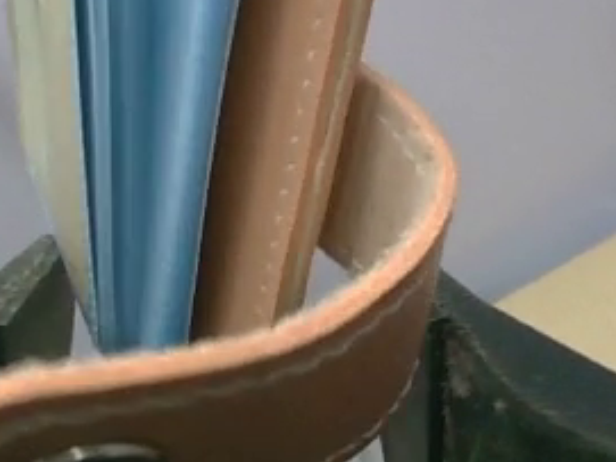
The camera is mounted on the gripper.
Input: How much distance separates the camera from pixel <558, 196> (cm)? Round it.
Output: roughly 72 centimeters
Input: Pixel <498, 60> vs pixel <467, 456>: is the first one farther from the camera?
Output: yes
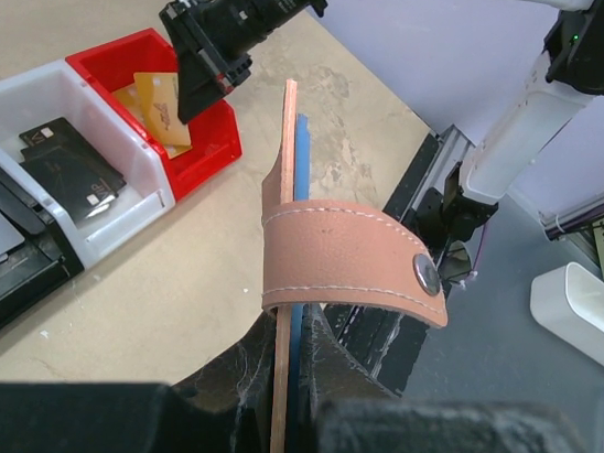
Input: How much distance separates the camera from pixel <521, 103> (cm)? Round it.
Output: roughly 46 centimeters
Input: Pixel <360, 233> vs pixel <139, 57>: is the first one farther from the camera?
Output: no
